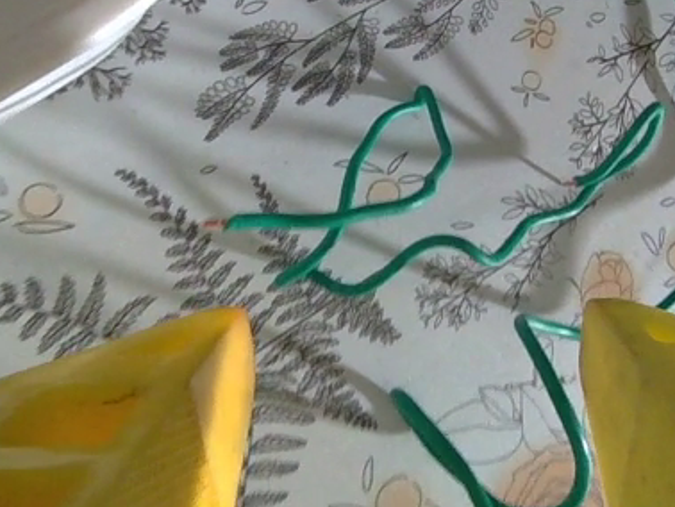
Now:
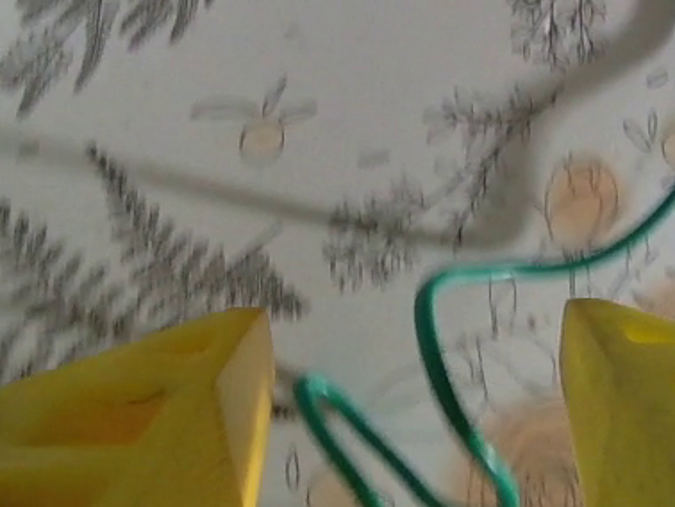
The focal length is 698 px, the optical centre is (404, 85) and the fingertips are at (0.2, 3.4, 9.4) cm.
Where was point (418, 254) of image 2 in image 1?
[486, 306]
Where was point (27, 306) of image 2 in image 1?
[185, 296]
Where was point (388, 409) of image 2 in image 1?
[450, 430]
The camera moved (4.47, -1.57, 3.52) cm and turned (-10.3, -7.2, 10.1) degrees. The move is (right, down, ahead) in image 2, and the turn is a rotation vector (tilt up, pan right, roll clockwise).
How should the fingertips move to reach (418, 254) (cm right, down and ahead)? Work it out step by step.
Match in image 1: (486, 306)
Lens distortion: small
Corrected for the turn = (486, 306) rotated by (10.3, 7.2, -10.1) degrees = (598, 153)
Disparity in x = 598 - 418 = 180 px
Pixels from centre = 598 - 404 = 194 px
Depth = (focal length · move right - pixels from centre · move ahead) / disparity = (698 · 4.47 - 194 · 3.52) / 180 = (3120.06 - 682.88) / 180 = 2437.18 / 180 = 13.5 cm
Right of the camera = (x - centre x) · depth / focal length = (418 - 404) · 13.5 / 698 = 0.3 cm
Down from the camera = (y - centre y) · depth / focal length = (254 - 85) · 13.5 / 698 = 3.3 cm
Offset = (right, down, depth) - fingertips = (0.3, 3.3, 13.5) - (0.2, 3.4, 9.4) = (0.1, -0.1, 4.1) cm
If I closed now, would that point be between the fingertips? no
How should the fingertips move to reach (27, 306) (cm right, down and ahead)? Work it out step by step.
Match in image 1: (185, 296)
Lens distortion: small
Corrected for the turn = (185, 296) rotated by (10.3, 7.2, -10.1) degrees = (311, 186)
Disparity in x = 311 - 27 = 284 px
Pixels from centre = 311 - 404 = -93 px
Depth = (focal length · move right - pixels from centre · move ahead) / disparity = (698 · 4.47 - (-93) · 3.52) / 284 = (3120.06 - (-327.36)) / 284 = 3447.42 / 284 = 12.1 cm
Right of the camera = (x - centre x) · depth / focal length = (27 - 404) · 12.1 / 698 = -6.5 cm
Down from the camera = (y - centre y) · depth / focal length = (306 - 85) · 12.1 / 698 = 3.8 cm
Offset = (right, down, depth) - fingertips = (-6.5, 3.8, 12.1) - (0.2, 3.4, 9.4) = (-6.7, 0.4, 2.7) cm
If I closed now, would that point be between the fingertips? no
